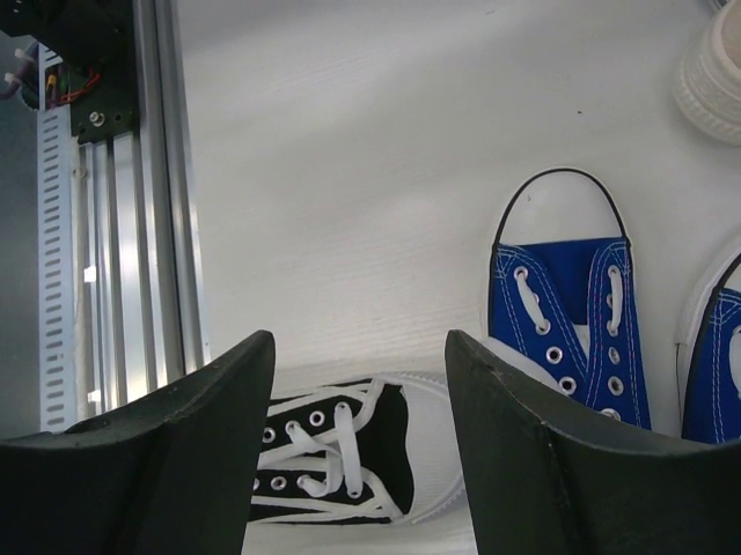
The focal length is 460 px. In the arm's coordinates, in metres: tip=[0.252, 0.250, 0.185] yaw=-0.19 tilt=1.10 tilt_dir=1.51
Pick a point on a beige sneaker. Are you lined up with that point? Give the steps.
Beige sneaker: pixel (709, 75)
Where the gripper would land if lowered vertically: (420, 362)
Gap right in the image ≈ 0.167 m
Gap up in the image ≈ 0.149 m
Image right, in the arm's axes = (cos(yaw), sin(yaw)) = (cos(-0.19), sin(-0.19)) = (0.982, -0.189)
Image up, in the arm's axes = (-sin(yaw), cos(yaw)) = (0.189, 0.982)
Move = gap right * image right + gap up * image up = 0.167 * (0.982, -0.189) + 0.149 * (0.189, 0.982) = (0.192, 0.115) m
Goal = tip + move = (0.252, 0.250) + (0.192, 0.115) = (0.444, 0.365) m
Length of the move = sqrt(0.192^2 + 0.115^2) = 0.224 m
Lined up (within 0.02 m)? 0.224 >= 0.02, so no
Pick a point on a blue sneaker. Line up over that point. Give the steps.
Blue sneaker: pixel (562, 320)
Where the gripper would land if lowered vertically: (420, 362)
Gap right in the image ≈ 0.086 m
Gap up in the image ≈ 0.021 m
Image right, in the arm's axes = (cos(yaw), sin(yaw)) = (cos(-0.19), sin(-0.19)) = (0.982, -0.189)
Image up, in the arm's axes = (-sin(yaw), cos(yaw)) = (0.189, 0.982)
Move = gap right * image right + gap up * image up = 0.086 * (0.982, -0.189) + 0.021 * (0.189, 0.982) = (0.088, 0.004) m
Goal = tip + move = (0.252, 0.250) + (0.088, 0.004) = (0.340, 0.254) m
Length of the move = sqrt(0.088^2 + 0.004^2) = 0.088 m
Lined up before the move (within 0.02 m)? 0.088 >= 0.02, so no
